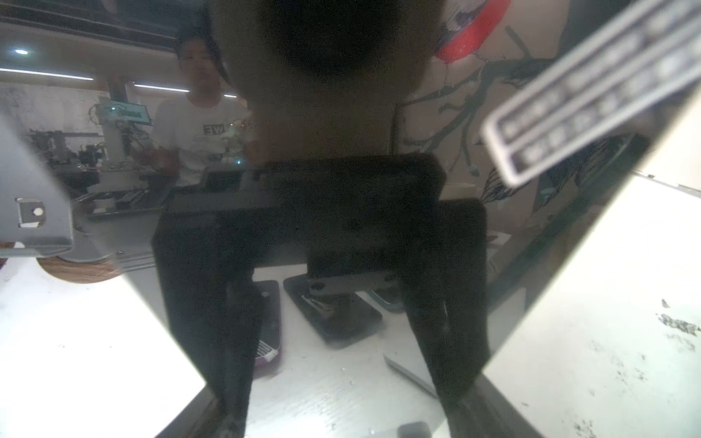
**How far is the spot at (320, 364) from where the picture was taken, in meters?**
0.163 m

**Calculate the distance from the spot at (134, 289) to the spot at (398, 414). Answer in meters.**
0.199 m

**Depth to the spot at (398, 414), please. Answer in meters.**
0.154 m

